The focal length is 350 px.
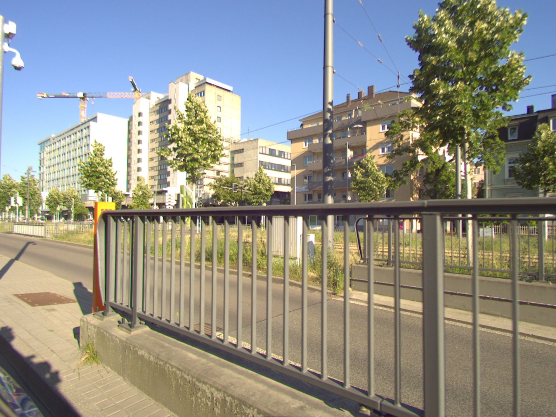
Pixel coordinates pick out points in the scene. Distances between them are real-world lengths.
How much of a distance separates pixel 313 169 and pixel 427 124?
138 feet

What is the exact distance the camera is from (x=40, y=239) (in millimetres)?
21360

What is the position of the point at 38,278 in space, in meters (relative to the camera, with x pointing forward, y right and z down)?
(7.64, -5.27, 1.49)

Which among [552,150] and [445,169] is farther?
[445,169]

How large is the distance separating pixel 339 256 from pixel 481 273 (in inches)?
133

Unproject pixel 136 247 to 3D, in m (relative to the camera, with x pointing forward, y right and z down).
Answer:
(12.61, -5.13, 1.40)

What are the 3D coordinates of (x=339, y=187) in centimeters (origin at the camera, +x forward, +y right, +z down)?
(4702, 837, -273)

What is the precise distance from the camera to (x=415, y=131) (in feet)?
124

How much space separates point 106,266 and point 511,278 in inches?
410

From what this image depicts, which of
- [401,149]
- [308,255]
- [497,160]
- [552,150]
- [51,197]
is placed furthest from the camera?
[51,197]

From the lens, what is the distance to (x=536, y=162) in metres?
18.1

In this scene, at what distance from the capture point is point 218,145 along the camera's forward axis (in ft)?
47.0

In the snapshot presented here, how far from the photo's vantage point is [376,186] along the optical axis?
77.9ft

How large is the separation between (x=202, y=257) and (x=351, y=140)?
125ft

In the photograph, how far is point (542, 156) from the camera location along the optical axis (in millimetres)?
17968

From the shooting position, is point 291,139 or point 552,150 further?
point 291,139

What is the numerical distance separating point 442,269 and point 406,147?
122 ft

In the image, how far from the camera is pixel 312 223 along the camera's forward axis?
5195 centimetres

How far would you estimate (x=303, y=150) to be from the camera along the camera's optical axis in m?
53.4

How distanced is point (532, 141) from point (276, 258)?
54.2ft

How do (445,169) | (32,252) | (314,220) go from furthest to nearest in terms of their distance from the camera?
(314,220)
(445,169)
(32,252)

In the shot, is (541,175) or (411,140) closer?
(541,175)

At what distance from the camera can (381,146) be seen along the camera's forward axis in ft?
142
